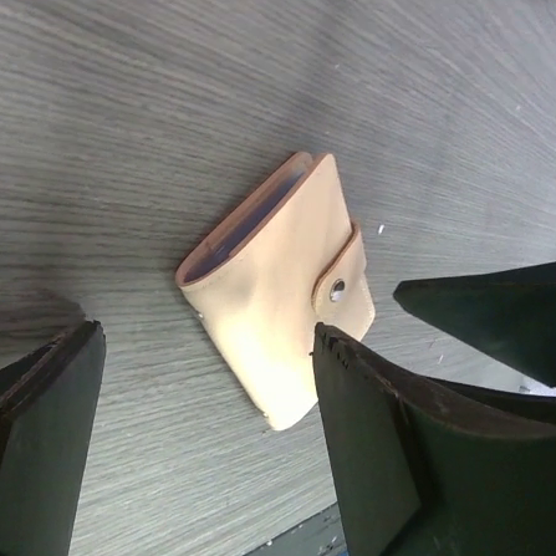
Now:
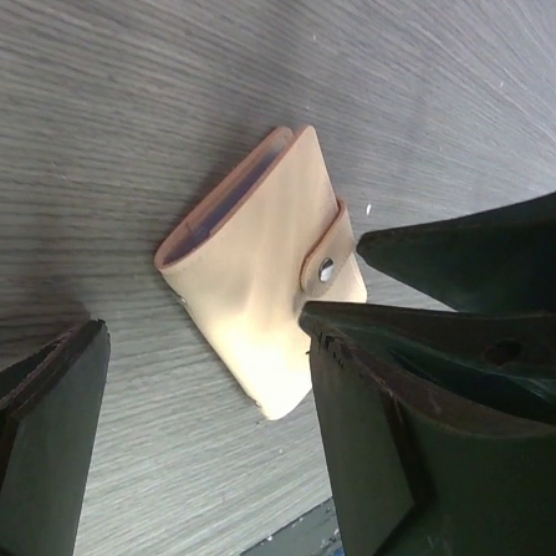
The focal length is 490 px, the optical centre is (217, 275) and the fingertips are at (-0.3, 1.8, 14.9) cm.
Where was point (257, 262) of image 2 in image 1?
[271, 281]
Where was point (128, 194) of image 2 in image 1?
[154, 215]
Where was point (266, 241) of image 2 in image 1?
[281, 262]
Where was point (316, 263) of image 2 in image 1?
[328, 283]
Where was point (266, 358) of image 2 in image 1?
[276, 373]
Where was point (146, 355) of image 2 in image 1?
[162, 365]
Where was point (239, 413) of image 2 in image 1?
[246, 422]
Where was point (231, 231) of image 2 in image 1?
[249, 251]
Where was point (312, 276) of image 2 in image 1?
[324, 296]
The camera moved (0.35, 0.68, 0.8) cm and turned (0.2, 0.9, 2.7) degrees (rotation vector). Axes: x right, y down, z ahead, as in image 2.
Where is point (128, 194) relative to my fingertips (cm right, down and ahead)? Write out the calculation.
Same point in image 1: (154, 215)
Lens distortion: small
Without the rotation = (154, 215) rotated by (-0.2, -0.9, -2.7) degrees = (143, 220)
Parallax in y = 220 - 194 = 26 px
Pixels from centre = 220 - 275 = -55 px
Depth = (focal length * move down - pixels from centre * move ahead) / parallax = (490 * 0.68 - (-55) * 0.8) / 26 = (333.2 - (-44)) / 26 = 377.2 / 26 = 14.5 cm
Right of the camera = (x - centre x) * depth / focal length = (128 - 217) * 14.5 / 490 = -2.6 cm
Down from the camera = (y - centre y) * depth / focal length = (194 - 275) * 14.5 / 490 = -2.4 cm
Offset = (right, down, depth) - fingertips = (-2.6, -2.4, 14.5) - (-0.3, 1.8, 14.9) = (-2.3, -4.2, -0.4) cm
Would the fingertips close on that exact spot? no
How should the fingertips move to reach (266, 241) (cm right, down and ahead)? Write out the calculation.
Same point in image 1: (281, 262)
Lens distortion: small
Without the rotation = (281, 262) rotated by (-0.2, -0.9, -2.7) degrees = (273, 261)
Parallax in y = 261 - 241 = 20 px
Pixels from centre = 261 - 275 = -14 px
Depth = (focal length * move down - pixels from centre * move ahead) / parallax = (490 * 0.68 - (-14) * 0.8) / 20 = (333.2 - (-11.2)) / 20 = 344.4 / 20 = 17.2 cm
Right of the camera = (x - centre x) * depth / focal length = (266 - 217) * 17.2 / 490 = 1.7 cm
Down from the camera = (y - centre y) * depth / focal length = (241 - 275) * 17.2 / 490 = -1.2 cm
Offset = (right, down, depth) - fingertips = (1.7, -1.2, 17.2) - (-0.3, 1.8, 14.9) = (2.0, -3.0, 2.3) cm
Would the fingertips close on that exact spot? no
